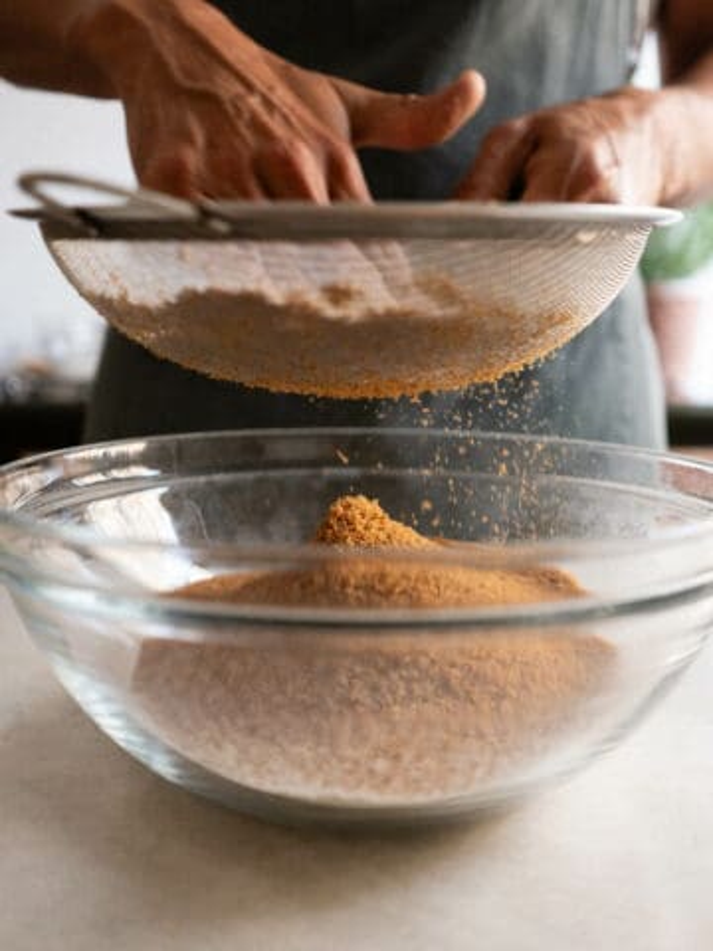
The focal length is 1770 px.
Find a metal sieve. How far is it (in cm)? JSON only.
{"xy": [343, 286], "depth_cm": 59.0}
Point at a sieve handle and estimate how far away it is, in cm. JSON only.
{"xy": [100, 187], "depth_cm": 49.8}
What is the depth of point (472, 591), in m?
0.509
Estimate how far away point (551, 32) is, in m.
0.820
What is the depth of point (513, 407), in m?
0.802
